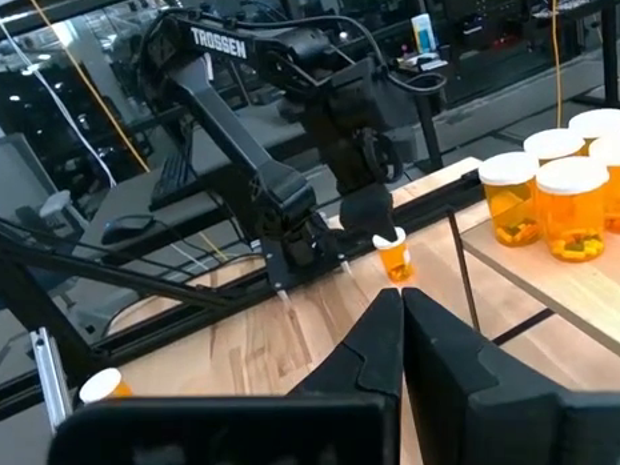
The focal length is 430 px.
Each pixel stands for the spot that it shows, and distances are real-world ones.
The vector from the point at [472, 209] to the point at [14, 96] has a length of 148.5 in.
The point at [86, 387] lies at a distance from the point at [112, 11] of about 140.7 in.
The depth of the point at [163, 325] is 28.1 in.
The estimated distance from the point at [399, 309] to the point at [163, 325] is 27.0 in.
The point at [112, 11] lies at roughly 133.1 in from the camera.
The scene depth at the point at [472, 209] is 27.3 in.
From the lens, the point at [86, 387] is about 21.7 in away.
